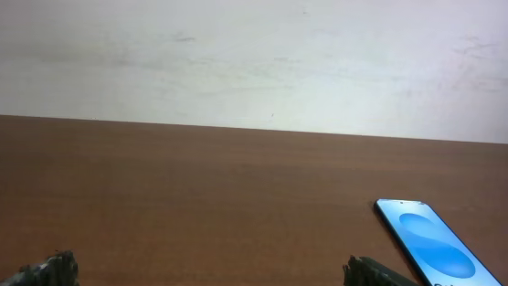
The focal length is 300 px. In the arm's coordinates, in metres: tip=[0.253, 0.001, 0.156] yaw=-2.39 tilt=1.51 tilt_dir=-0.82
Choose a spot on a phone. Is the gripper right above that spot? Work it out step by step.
Phone: at (454, 273)
Where the gripper would land: below the image
Gap right in the image ≈ 0.261 m
Gap up in the image ≈ 0.149 m
Image right, in the arm's axes = (cos(yaw), sin(yaw)) = (cos(-2.39), sin(-2.39)) = (-0.731, -0.683)
Image up, in the arm's axes = (-sin(yaw), cos(yaw)) = (0.683, -0.731)
Move = gap right × image right + gap up × image up = 0.261 × (-0.731, -0.683) + 0.149 × (0.683, -0.731) = (-0.089, -0.287) m
New position = tip + move = (0.253, 0.001) + (-0.089, -0.287) = (0.164, -0.286) m
Distance to move = √((-0.089)² + (-0.287)²) = 0.300 m
Lined up (within 0.02 m)? 0.300 ≥ 0.02, so no
